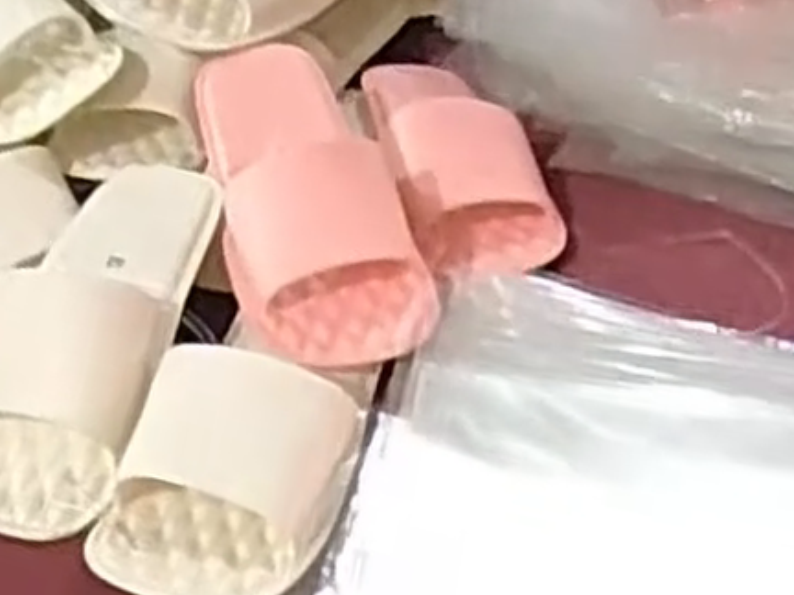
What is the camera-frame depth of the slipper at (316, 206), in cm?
72.5
